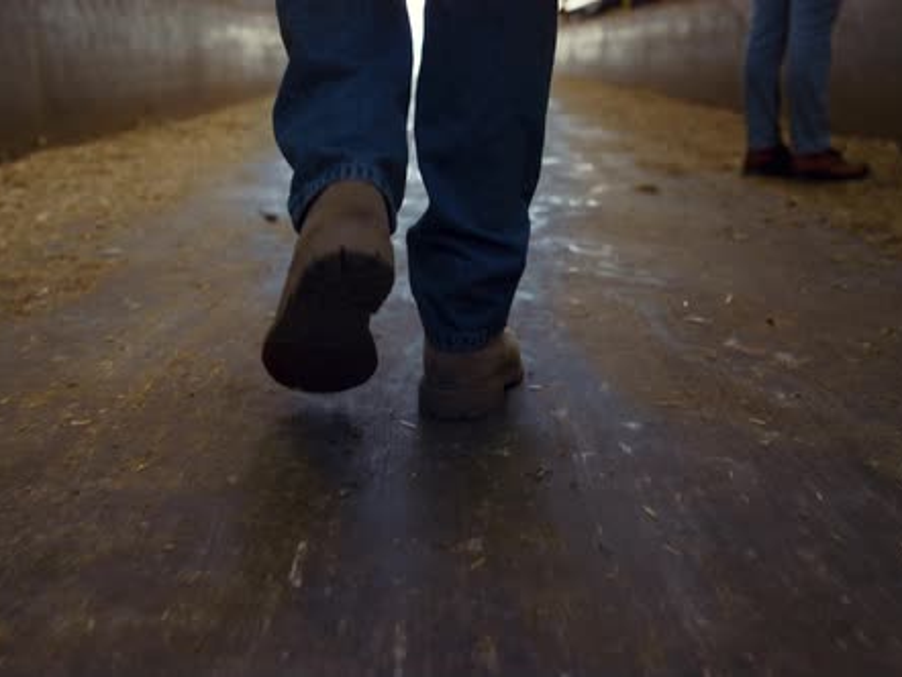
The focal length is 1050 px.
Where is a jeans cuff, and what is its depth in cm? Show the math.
Pixel: (341, 176)
Edge pixels: (288, 200), (388, 184)
Size in the image = sqrt((388 - 288)**2 + (200 - 184)**2) = 101 px
Physical size ~ 14.3 cm
Depth = focal length * physical size / size in the image = 1050 * 14.3 / 101 = 148.7 cm
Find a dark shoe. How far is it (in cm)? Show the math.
Pixel: (333, 292)
Edge pixels: (309, 390), (360, 182)
Size in the image = sqrt((360 - 309)**2 + (390 - 182)**2) = 214 px
Physical size ~ 28.5 cm
Depth = focal length * physical size / size in the image = 1050 * 28.5 / 214 = 139.8 cm
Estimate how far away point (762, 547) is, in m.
1.314
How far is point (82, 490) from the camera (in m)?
1.451
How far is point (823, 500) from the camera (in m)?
1.409
